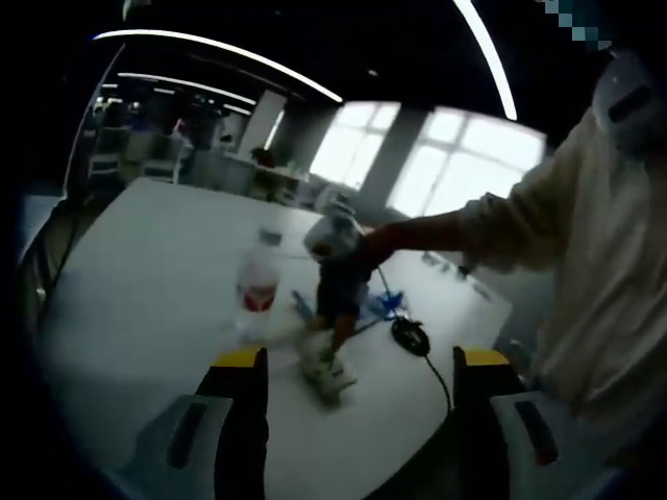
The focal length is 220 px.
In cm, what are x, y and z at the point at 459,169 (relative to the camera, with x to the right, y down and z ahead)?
(131.5, -111.0, 243.2)

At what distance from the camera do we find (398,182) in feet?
9.954

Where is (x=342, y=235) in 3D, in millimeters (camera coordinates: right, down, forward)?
(-18, -29, 305)

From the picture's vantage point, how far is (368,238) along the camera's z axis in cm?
36.4

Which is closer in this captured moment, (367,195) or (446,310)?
(446,310)

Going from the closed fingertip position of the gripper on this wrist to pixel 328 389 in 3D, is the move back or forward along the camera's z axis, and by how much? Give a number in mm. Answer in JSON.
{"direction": "forward", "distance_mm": 128}

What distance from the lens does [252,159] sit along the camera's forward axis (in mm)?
3090

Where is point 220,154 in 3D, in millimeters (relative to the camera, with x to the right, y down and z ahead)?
(-839, -636, 1082)

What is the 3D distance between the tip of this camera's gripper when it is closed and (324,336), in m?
0.191

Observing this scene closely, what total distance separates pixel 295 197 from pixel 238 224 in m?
2.292

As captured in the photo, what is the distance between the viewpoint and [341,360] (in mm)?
277

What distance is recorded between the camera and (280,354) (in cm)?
30.4

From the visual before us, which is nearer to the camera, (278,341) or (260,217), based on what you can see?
(278,341)

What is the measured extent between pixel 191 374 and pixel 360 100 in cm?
479.6

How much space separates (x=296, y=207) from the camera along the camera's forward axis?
2832mm

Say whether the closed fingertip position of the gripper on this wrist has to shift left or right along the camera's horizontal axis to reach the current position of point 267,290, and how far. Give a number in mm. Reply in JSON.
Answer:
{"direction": "left", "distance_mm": 112}

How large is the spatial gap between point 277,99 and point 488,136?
4939 millimetres

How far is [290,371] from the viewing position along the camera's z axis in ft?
0.929

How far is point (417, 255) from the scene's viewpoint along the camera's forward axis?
1551 millimetres

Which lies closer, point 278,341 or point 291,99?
point 278,341

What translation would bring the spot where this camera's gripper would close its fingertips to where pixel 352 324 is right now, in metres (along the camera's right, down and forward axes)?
(-0.001, 0.044, 0.177)

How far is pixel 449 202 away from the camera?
251.9cm

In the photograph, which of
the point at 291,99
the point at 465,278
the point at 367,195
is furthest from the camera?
the point at 291,99

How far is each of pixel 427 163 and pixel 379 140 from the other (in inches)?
40.83

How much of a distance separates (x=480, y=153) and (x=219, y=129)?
125.91 inches

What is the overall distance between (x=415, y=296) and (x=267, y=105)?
18.956ft

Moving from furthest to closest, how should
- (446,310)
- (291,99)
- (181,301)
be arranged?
(291,99), (446,310), (181,301)
